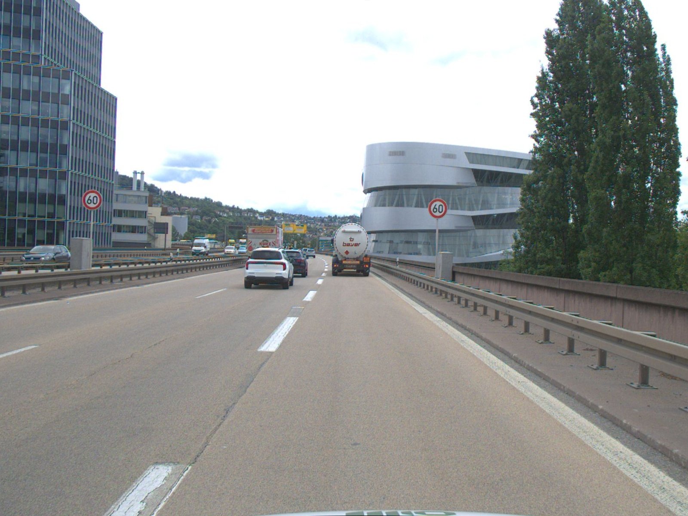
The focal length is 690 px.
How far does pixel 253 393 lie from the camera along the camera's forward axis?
7.79 meters

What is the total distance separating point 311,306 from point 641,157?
22.5 m

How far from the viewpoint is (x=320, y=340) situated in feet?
41.5

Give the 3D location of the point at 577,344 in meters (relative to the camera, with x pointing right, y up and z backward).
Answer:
(3.61, -1.27, -10.65)

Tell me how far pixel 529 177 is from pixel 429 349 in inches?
1561

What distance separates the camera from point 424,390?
801 cm

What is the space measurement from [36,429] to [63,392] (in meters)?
1.72

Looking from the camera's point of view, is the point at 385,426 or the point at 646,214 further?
the point at 646,214

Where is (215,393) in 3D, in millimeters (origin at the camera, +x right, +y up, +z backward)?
(-1420, -1423, -7702)

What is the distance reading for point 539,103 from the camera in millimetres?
47657

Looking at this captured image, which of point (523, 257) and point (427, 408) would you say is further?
point (523, 257)

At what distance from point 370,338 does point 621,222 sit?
27.7m

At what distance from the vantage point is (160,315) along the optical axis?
17.0 metres

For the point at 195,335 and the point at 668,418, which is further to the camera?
the point at 195,335

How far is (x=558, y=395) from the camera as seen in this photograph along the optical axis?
7770mm

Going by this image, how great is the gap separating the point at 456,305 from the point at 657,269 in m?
19.2

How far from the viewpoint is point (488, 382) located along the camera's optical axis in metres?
8.54

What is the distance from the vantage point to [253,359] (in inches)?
402

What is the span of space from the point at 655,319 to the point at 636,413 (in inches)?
154

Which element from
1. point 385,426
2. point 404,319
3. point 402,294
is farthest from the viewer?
point 402,294

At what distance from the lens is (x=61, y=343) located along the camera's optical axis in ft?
38.4

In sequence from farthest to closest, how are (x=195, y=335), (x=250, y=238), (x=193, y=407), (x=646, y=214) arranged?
1. (x=250, y=238)
2. (x=646, y=214)
3. (x=195, y=335)
4. (x=193, y=407)

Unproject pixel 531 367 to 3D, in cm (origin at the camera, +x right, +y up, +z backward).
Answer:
(265, -147, -974)
